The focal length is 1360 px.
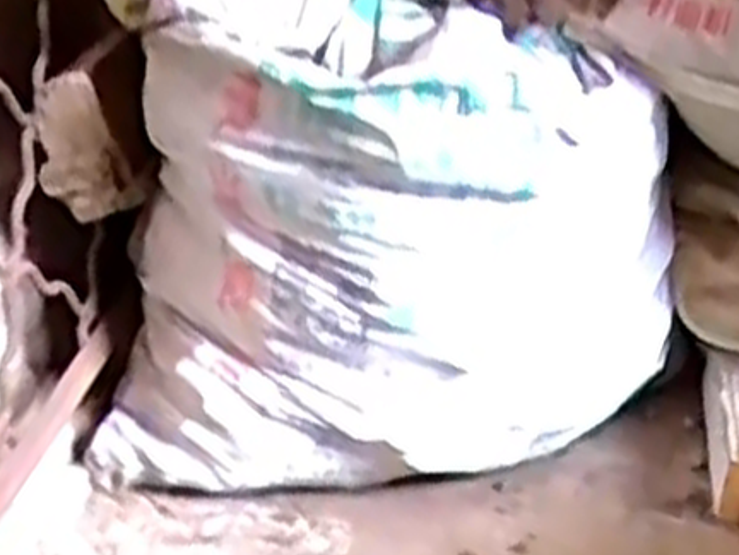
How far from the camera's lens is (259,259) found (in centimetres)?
96.6

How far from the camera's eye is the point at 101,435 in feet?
3.58

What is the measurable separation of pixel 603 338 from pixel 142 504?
0.38m

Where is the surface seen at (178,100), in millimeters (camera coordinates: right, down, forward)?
(-135, -126, 983)

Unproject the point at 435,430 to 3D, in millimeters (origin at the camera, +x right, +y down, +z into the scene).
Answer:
(48, 112, 990)

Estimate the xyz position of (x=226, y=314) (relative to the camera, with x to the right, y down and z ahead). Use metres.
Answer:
(-0.104, 0.027, 1.000)

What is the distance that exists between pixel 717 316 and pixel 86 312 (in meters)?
0.52

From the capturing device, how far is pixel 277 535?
3.388 ft

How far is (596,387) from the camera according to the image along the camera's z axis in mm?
1042

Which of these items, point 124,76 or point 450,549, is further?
point 124,76

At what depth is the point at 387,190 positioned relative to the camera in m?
0.89

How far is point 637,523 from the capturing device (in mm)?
1025

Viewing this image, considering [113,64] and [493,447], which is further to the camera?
[113,64]

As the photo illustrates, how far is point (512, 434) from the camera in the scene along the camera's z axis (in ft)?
3.26

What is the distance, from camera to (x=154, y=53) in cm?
99.6

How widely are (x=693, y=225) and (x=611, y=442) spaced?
196mm

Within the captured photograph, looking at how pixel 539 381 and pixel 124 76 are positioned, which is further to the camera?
pixel 124 76

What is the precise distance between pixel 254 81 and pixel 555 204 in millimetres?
216

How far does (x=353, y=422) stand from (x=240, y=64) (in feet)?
0.88

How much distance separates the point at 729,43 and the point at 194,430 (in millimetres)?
482

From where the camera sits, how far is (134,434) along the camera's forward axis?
107.6 centimetres
